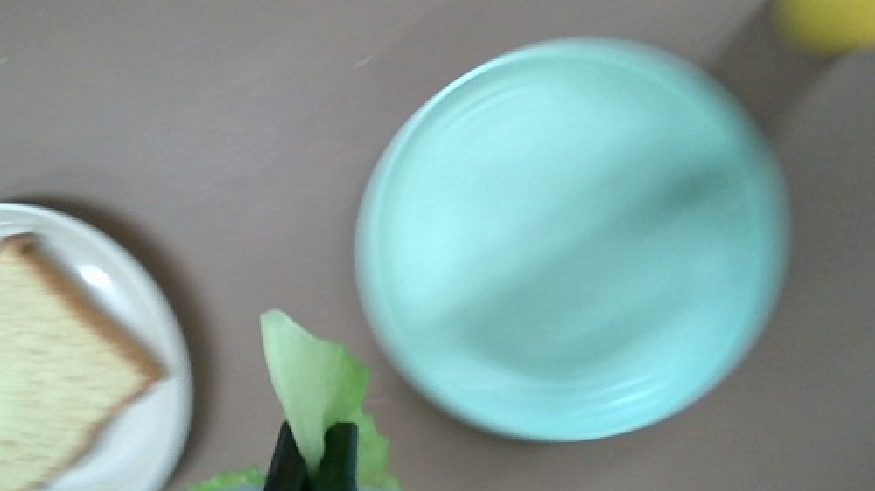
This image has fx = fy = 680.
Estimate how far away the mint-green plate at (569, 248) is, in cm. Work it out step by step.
Physical size ≈ 21.8 cm
Edges: (357, 240), (784, 240)
Apparent size = 784 - 357 = 427 px
Depth = focal length * physical size / apparent size = 680 * 21.8 / 427 = 34.7 cm
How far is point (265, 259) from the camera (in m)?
0.374
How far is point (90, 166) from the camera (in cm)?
37.8
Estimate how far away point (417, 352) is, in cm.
35.1
